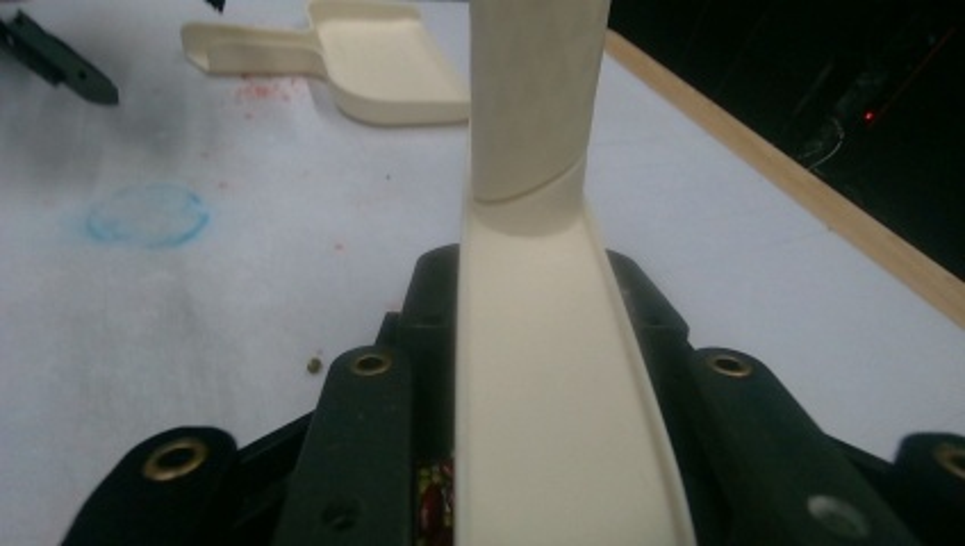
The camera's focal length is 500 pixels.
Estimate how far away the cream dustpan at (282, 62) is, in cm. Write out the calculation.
Actual span ≈ 17.9 cm
Edge pixels: (192, 62), (447, 62)
Apparent span = 447 - 192 = 255 px
Depth = focal length × actual span / apparent span = 500 × 17.9 / 255 = 35.1 cm
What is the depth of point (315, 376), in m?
0.18
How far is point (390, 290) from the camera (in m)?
0.22
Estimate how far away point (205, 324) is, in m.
0.19
